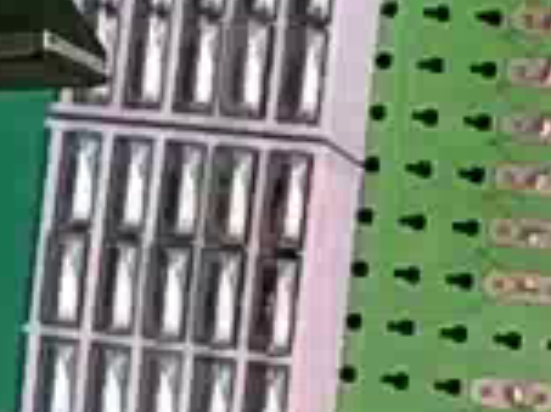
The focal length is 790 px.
Quick sanity check: pixel (x=125, y=220) more than 0.4 meters out from the camera? (yes/no) yes
What depth would a depth sensor at the camera report for pixel (x=56, y=395)? In m, please. about 0.647 meters
Camera distance of pixel (x=479, y=136)? In m, please. about 0.722 meters
Measure pixel (x=439, y=209) to pixel (x=56, y=395), straight line. In m, please. about 0.359 meters
What's the depth of pixel (x=439, y=209) in this frame? In m, please. about 0.728 meters
In this image, is pixel (x=541, y=144) over 1.2 meters away from the camera? (yes/no) no
Report the depth value at pixel (x=479, y=231). In m, please. about 0.721 meters
Give the depth of pixel (x=374, y=169) relative to the camera. In m, please. about 0.759 meters
